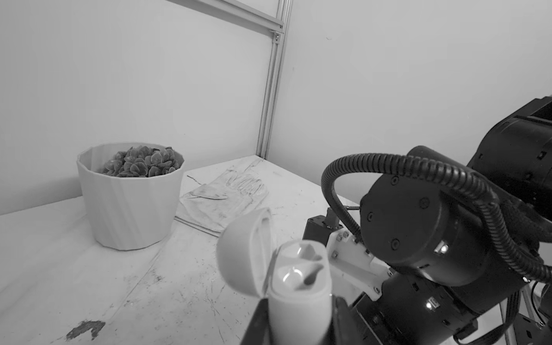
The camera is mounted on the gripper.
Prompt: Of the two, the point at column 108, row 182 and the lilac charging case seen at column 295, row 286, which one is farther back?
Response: the point at column 108, row 182

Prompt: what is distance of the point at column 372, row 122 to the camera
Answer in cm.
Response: roughly 70.6cm

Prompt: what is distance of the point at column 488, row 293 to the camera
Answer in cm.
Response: roughly 16.3cm

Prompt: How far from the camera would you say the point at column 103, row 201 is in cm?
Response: roughly 37.7cm

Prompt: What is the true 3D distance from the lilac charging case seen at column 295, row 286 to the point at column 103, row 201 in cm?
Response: roughly 37.4cm

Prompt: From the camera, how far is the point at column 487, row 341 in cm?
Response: roughly 19.0cm

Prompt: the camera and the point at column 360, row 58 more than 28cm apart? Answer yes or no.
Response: yes

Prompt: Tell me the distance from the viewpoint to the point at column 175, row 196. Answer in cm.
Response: roughly 43.4cm

